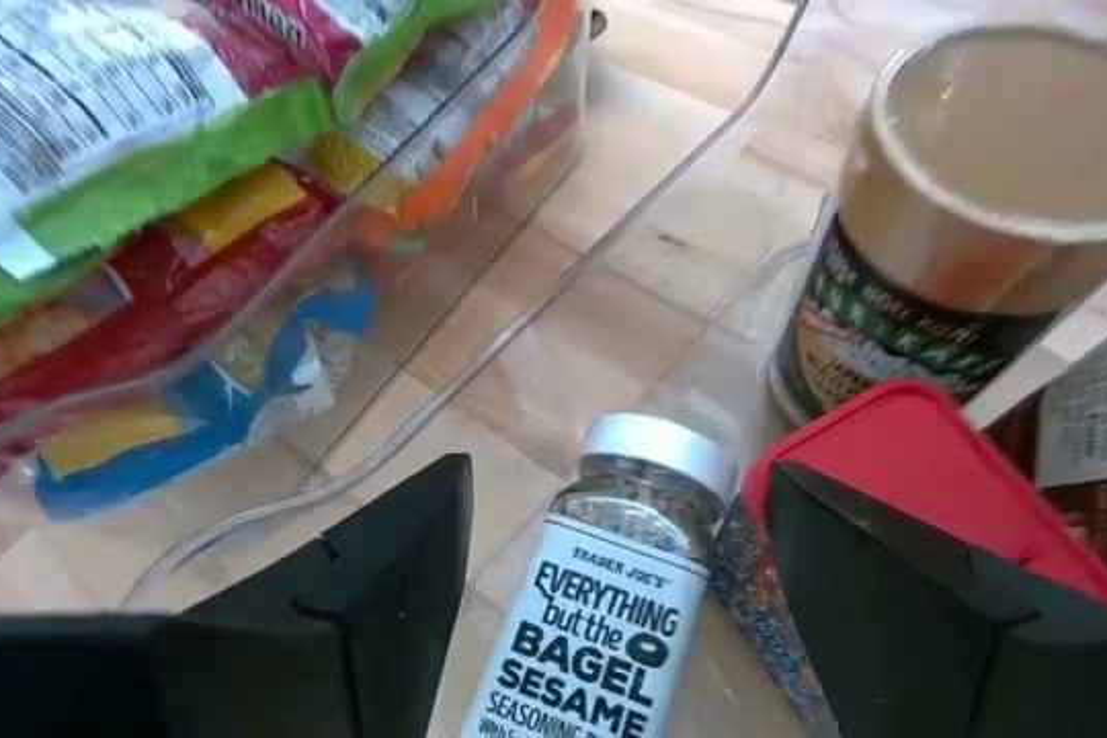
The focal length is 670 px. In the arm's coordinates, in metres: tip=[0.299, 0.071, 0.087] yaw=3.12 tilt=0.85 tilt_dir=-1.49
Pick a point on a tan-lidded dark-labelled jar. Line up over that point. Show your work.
Tan-lidded dark-labelled jar: at (970, 206)
Going straight down, the gripper lands at: (634, 561)
Gap right in the image ≈ 0.063 m
Gap up in the image ≈ 0.046 m
Image right, in the arm's axes = (cos(yaw), sin(yaw)) = (cos(3.12), sin(3.12)) = (-1.000, 0.022)
Image up, in the arm's axes = (-sin(yaw), cos(yaw)) = (-0.022, -1.000)
Move = gap right · image right + gap up · image up = 0.063 · (-1.000, 0.022) + 0.046 · (-0.022, -1.000) = (-0.064, -0.045) m
Target = tip + move = (0.299, 0.071) + (-0.064, -0.045) = (0.235, 0.026) m
Length of the move = √((-0.064)² + (-0.045)²) = 0.078 m
Lined up before moving (within 0.02 m)? 0.078 ≥ 0.02, so no
